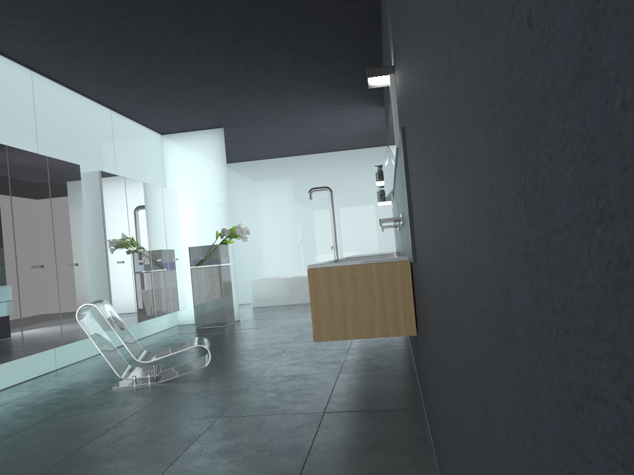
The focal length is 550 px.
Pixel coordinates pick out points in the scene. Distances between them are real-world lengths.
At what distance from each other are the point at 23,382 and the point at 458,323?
6.24 m

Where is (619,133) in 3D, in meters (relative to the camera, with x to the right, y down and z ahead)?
(0.20, -0.08, 0.35)

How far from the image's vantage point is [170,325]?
10452mm

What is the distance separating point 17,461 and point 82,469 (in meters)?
0.59

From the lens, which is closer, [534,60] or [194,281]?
[534,60]

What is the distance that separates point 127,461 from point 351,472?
142cm

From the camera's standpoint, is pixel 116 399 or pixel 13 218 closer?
pixel 116 399

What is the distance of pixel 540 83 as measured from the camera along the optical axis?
51 cm

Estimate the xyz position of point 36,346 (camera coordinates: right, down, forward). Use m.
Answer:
(-3.01, 1.04, 5.91)

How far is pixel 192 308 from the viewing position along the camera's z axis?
10759 millimetres

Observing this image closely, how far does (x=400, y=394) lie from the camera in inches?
170

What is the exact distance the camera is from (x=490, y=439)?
1.00 m

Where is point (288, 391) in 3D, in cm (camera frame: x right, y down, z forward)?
(-25, 123, 472)

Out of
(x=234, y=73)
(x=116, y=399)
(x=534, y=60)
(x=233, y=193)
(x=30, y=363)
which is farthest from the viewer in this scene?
(x=233, y=193)

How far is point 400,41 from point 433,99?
1.44 meters

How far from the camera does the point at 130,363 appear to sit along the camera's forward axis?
683 cm

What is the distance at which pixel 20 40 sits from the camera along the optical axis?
6.03 meters

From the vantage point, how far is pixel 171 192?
396 inches

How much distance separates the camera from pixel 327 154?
46.8 feet

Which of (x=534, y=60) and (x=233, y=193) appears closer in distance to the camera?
(x=534, y=60)

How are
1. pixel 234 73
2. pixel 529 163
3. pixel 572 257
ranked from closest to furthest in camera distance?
pixel 572 257 → pixel 529 163 → pixel 234 73

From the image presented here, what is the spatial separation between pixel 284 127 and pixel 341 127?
1.25 m

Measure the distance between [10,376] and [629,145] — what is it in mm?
6874
